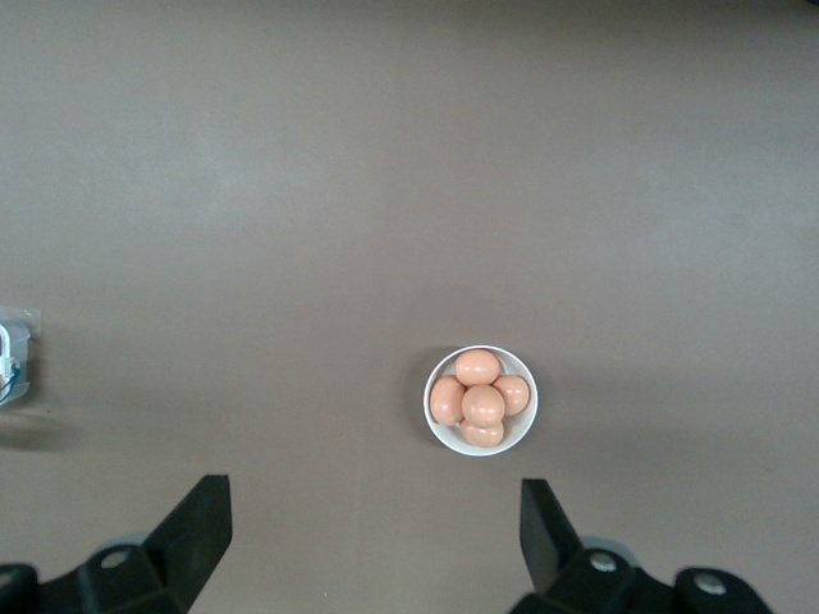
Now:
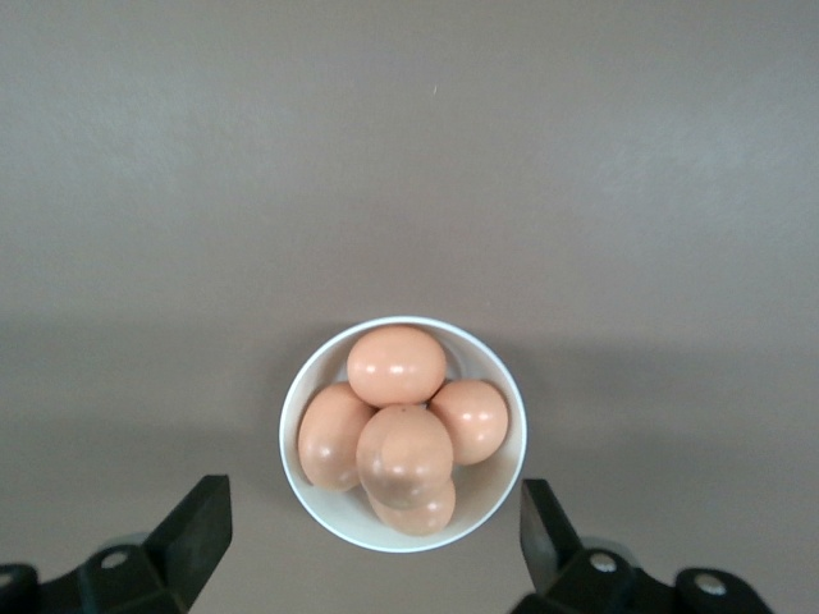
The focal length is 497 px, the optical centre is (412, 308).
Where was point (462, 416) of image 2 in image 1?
[507, 391]
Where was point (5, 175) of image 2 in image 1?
[289, 273]
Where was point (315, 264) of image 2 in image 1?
[434, 317]
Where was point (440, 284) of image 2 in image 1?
[496, 328]
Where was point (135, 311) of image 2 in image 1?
[345, 338]
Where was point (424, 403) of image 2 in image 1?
[490, 384]
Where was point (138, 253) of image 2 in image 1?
[349, 311]
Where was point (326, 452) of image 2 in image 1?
[445, 407]
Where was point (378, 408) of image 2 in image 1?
[469, 386]
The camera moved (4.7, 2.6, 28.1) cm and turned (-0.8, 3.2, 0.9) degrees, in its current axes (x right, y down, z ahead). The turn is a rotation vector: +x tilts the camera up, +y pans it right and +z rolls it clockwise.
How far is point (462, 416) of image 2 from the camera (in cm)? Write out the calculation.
Same point in image 1: (507, 391)
Lens distortion: small
Corrected for the turn = (507, 391) rotated by (0.8, -3.2, -0.9) degrees = (480, 382)
Shift in y = 382 - 416 = -34 px
Pixels from centre = 382 - 308 = 74 px
Depth = (focal length * move down - pixels from centre * move ahead) / shift = (497 * 2.6 - 74 * 28.1) / (-34) = (1292.2 - 2079.4) / (-34) = -787.2 / (-34) = 23.2 cm
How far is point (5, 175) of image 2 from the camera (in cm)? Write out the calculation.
Same point in image 1: (289, 273)
Lens distortion: small
Corrected for the turn = (289, 273) rotated by (0.8, -3.2, -0.9) degrees = (258, 268)
Shift in x = 258 - 5 = 253 px
Pixels from centre = 258 - 412 = -154 px
Depth = (focal length * move right - pixels from centre * move ahead) / shift = (497 * 4.7 - (-154) * 28.1) / 253 = (2335.9 - (-4327.4)) / 253 = 6663.3 / 253 = 26.3 cm
